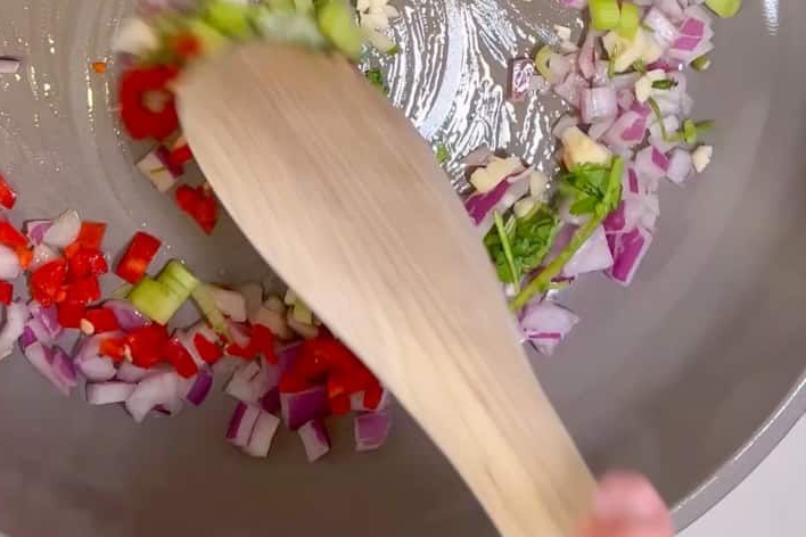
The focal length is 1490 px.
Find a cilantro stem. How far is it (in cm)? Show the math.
Pixel: (574, 240)
Edge pixels: (519, 310), (622, 160)
Span in the image = sqrt((622 - 519)^2 + (310 - 160)^2) = 182 px
Physical span ≈ 4.5 cm
Depth = focal length * physical span / span in the image = 1490 * 4.5 / 182 = 36.8 cm
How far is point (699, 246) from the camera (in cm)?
37.4
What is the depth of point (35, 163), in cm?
36.5
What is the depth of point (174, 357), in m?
0.36
